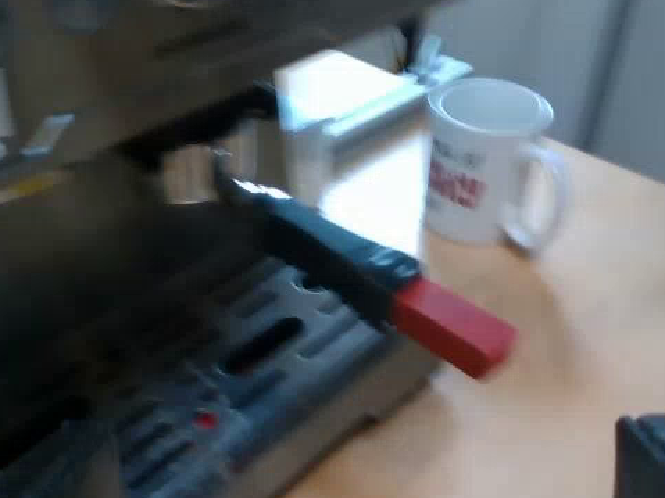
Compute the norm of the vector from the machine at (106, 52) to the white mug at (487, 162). 359 millimetres
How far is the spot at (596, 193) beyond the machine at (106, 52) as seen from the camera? 420 millimetres
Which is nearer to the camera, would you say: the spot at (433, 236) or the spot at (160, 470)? the spot at (160, 470)
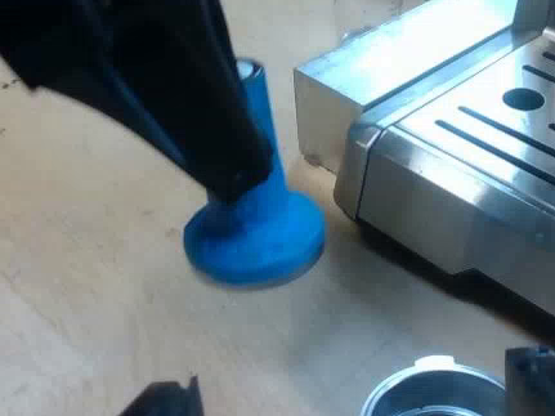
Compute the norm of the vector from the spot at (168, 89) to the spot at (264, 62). 288 millimetres
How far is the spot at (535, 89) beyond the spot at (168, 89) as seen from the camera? 126 millimetres
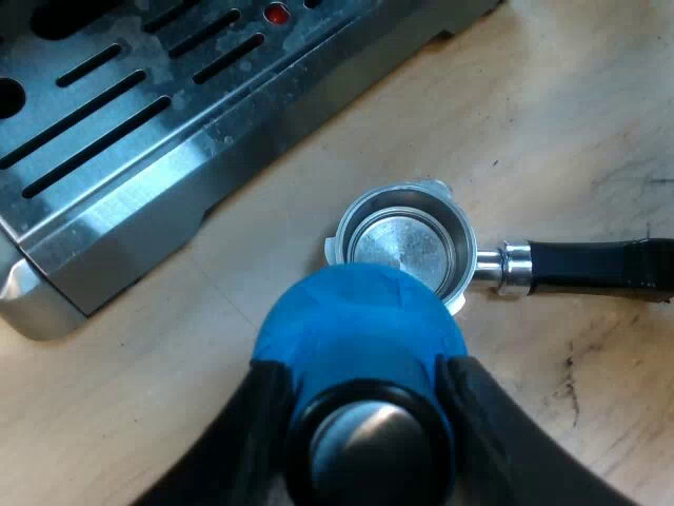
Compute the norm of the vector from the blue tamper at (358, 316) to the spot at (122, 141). 161 millimetres
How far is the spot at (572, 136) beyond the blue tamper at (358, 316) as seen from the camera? 213 millimetres
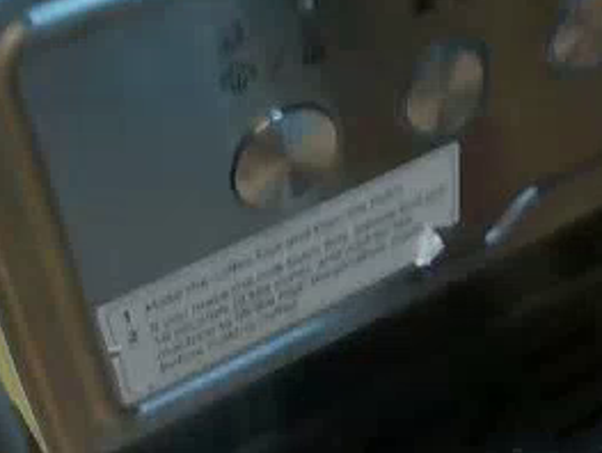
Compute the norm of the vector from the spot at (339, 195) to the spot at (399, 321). 224 millimetres
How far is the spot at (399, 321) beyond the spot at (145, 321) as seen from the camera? 224 millimetres
